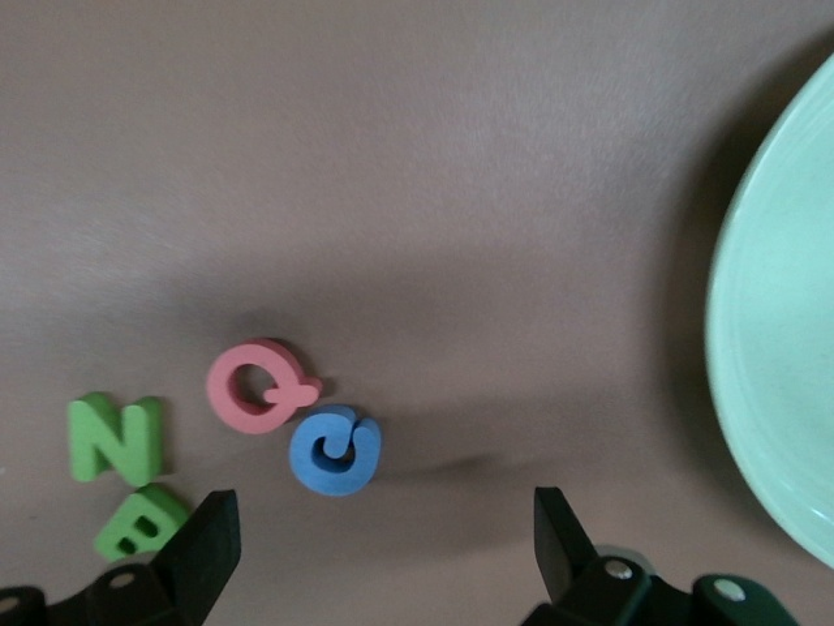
[INFO] fingertips to the pale green plate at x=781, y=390 (centimetres): 13.2 to the right, 3.4 up, 0.7 forward
[INFO] the blue letter offset from gripper (L/R) (centimetres): 1.9 to the left
[INFO] wrist cam up-down from the tool axis to the blue letter (centimetres): 1.0 up
[INFO] camera depth of the blue letter (centimetres): 17.8
